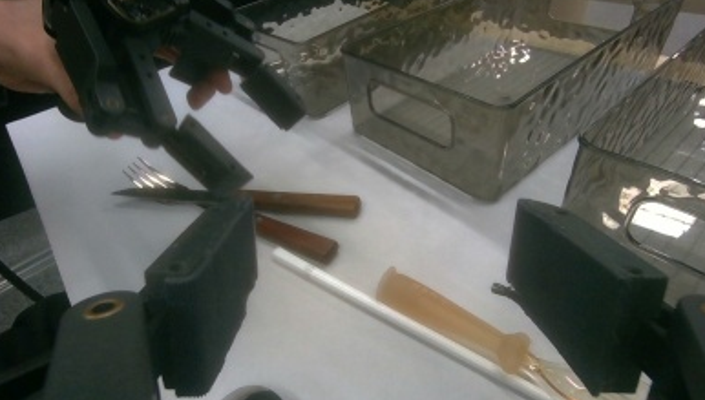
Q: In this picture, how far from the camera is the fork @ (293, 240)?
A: 10.2 in.
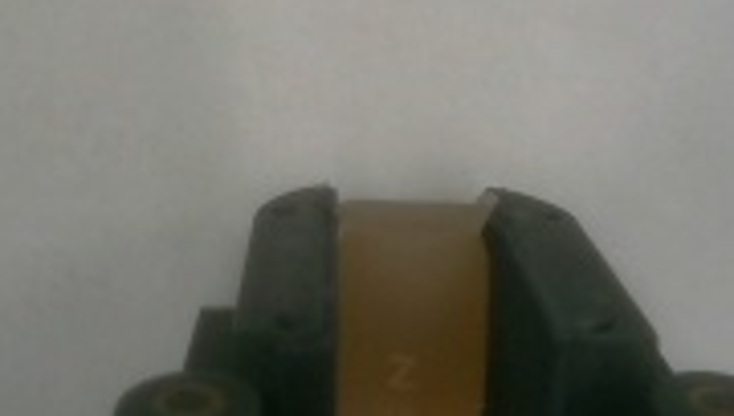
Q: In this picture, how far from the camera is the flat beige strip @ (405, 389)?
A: 3.3 in.
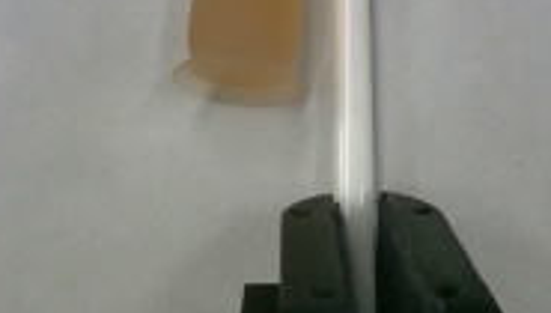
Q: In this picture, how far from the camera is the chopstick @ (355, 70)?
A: 4.5 in.
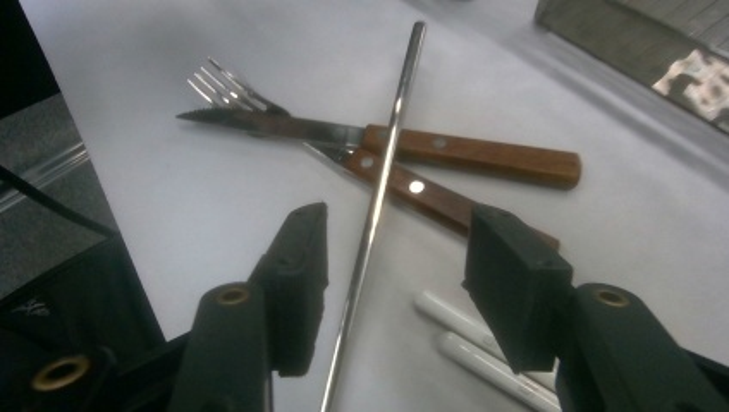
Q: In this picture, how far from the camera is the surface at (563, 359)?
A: 2.7 in.
